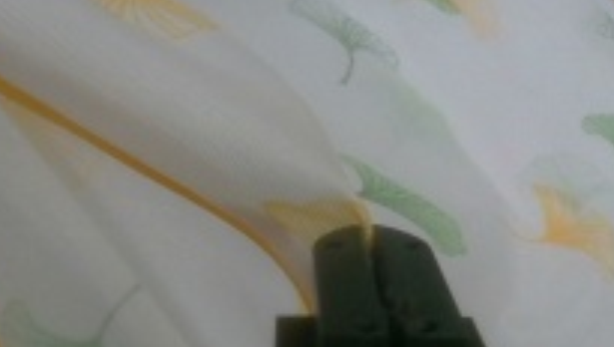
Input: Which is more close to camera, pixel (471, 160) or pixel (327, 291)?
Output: Pixel (327, 291)
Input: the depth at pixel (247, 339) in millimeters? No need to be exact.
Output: 201 mm
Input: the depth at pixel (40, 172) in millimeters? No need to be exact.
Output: 211 mm
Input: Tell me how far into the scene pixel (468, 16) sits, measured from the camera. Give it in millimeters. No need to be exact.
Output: 338 mm
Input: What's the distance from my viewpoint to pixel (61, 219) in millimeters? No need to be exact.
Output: 205 mm
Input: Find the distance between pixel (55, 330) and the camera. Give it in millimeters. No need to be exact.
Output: 186 mm
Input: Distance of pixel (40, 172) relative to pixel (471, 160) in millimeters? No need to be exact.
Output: 172 mm
